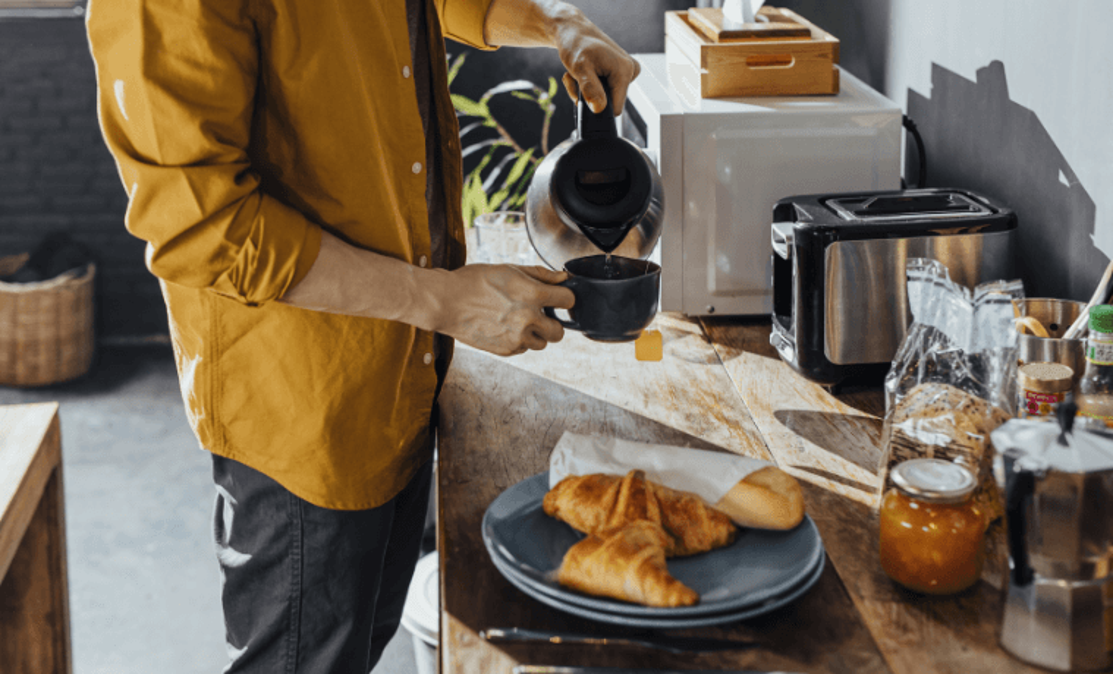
- Hey, how wide's the electric kettle @ 594,195 (feet)?
- 0.4 ft
- Judging true size rather than image size, which is larger, the croissant @ 638,504 or the stainless steel toaster?
- The stainless steel toaster
- For this image, determine the depth of the stainless steel toaster. In feet, please.
- 5.4 ft
